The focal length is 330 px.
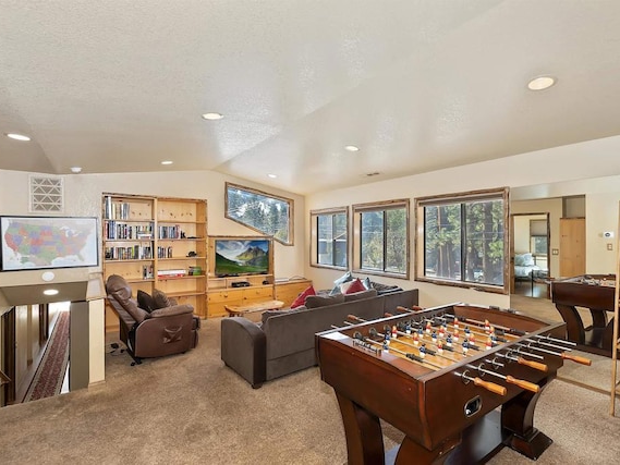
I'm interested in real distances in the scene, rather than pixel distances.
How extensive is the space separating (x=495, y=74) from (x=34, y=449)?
4.29 m

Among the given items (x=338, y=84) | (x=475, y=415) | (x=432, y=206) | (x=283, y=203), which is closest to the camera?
(x=475, y=415)

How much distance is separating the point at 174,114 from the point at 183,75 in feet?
2.75

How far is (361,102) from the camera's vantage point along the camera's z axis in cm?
289

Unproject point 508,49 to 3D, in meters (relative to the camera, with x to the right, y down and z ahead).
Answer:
(1.23, -1.14, 2.02)

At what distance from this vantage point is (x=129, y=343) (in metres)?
4.15

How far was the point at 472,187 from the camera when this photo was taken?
4696mm

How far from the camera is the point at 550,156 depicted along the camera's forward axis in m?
3.86

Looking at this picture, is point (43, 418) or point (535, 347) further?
point (43, 418)

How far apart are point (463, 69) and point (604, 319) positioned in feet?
14.2

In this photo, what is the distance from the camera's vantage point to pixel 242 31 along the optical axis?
1648 mm

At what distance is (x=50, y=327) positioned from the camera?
28.6ft

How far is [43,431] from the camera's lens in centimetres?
262

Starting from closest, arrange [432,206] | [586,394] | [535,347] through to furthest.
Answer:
[535,347] → [586,394] → [432,206]

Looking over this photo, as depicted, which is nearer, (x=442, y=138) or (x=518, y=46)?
(x=518, y=46)

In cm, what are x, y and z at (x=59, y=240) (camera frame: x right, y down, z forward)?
(-387, 12, 513)

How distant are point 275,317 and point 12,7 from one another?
2.81 meters

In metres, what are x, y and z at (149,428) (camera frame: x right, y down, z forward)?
(-1.28, 1.56, 2.63)

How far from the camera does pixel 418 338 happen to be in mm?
2247

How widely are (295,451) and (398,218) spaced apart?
4410mm

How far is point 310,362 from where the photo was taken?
369 cm

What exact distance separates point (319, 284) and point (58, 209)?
16.3 ft

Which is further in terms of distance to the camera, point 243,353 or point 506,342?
point 243,353
